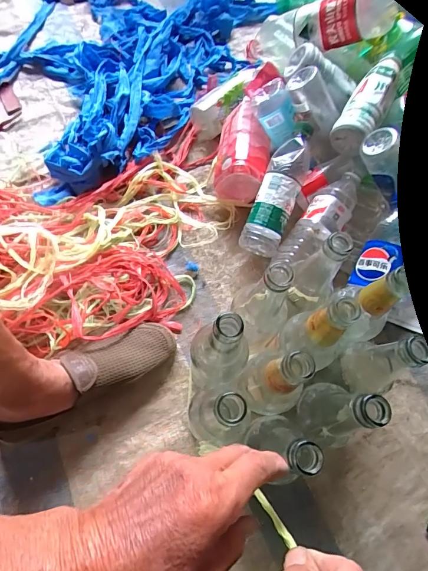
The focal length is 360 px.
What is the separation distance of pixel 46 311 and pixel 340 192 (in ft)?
1.647

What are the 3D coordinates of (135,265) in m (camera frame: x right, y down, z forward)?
(-0.128, -0.032, 0.584)

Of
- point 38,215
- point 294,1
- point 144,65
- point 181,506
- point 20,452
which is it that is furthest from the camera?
point 294,1

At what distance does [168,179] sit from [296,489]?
0.557 m

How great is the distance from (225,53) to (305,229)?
0.557 m

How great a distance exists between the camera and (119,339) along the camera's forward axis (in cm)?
52.7

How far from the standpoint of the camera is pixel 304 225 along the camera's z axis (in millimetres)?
590

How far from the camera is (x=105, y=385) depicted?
1.582ft

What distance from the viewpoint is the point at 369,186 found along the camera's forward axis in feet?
2.224

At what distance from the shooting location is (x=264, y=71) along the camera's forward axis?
0.655 meters

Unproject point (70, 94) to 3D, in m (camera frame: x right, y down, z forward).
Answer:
(-0.320, -0.426, 0.794)

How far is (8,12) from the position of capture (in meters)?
0.976

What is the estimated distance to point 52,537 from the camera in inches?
8.09

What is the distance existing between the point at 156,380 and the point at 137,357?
5.4 cm

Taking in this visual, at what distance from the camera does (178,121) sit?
0.761 m

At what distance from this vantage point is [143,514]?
21.9 cm

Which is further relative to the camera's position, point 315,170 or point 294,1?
point 294,1

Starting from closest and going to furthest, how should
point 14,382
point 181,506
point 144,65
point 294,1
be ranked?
point 181,506
point 14,382
point 144,65
point 294,1

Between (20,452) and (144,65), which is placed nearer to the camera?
(20,452)

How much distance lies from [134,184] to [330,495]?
594 millimetres

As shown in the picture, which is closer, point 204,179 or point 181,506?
point 181,506

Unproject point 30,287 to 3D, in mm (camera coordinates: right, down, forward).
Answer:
(-268, 3, 522)

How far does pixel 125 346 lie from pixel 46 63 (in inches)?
29.03
